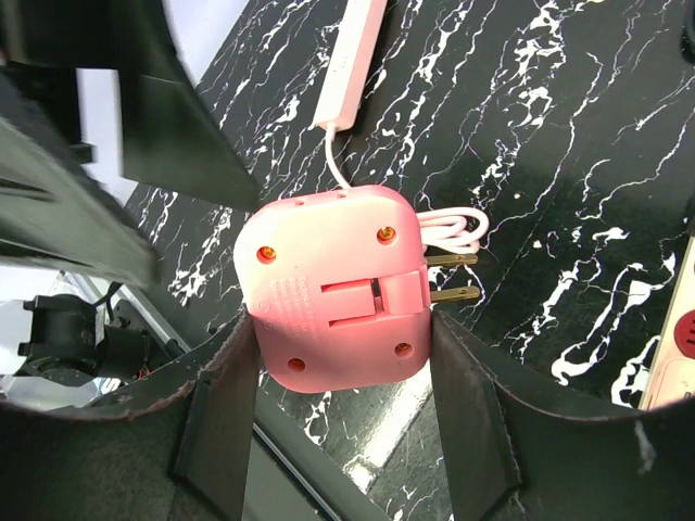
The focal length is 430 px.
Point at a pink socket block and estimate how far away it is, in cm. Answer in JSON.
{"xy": [331, 335], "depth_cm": 13.6}
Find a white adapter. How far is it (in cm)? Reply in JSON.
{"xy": [358, 33], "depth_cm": 48.5}
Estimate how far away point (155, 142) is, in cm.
19.9
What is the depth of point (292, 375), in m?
0.142
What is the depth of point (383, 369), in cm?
14.2
